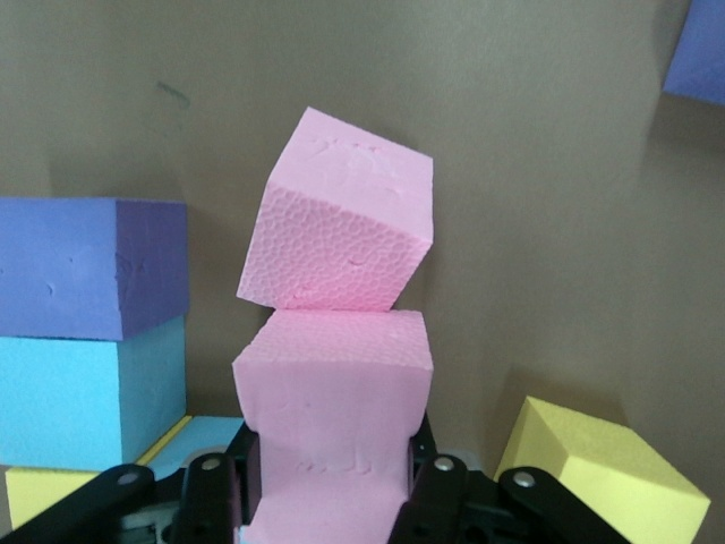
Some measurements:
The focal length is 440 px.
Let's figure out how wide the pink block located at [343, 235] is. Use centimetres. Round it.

About 6 cm

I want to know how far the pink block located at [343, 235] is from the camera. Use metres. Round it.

About 0.15 m

